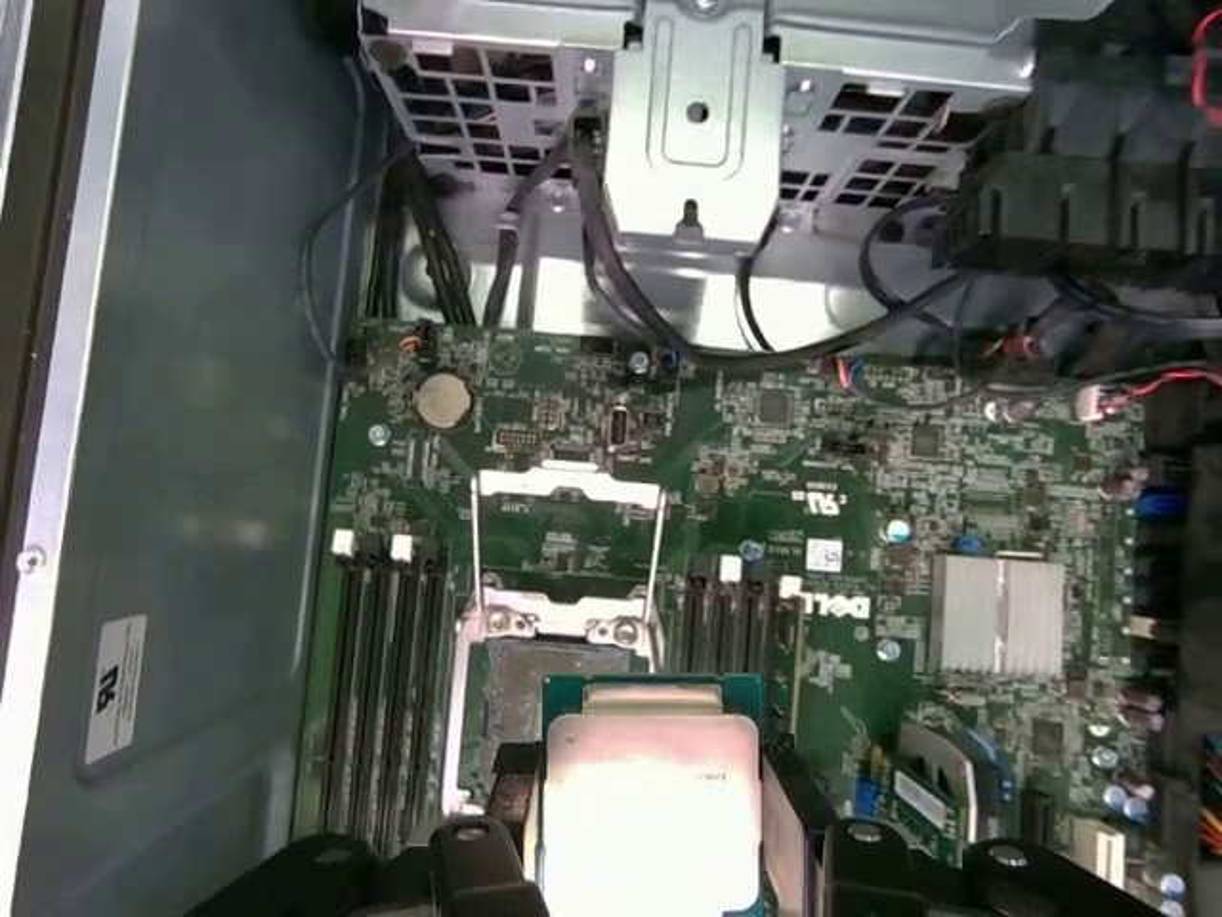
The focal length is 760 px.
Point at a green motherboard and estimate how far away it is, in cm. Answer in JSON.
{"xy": [707, 486], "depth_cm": 28.0}
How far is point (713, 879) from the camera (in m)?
0.147
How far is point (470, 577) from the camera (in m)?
0.278
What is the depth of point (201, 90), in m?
0.168
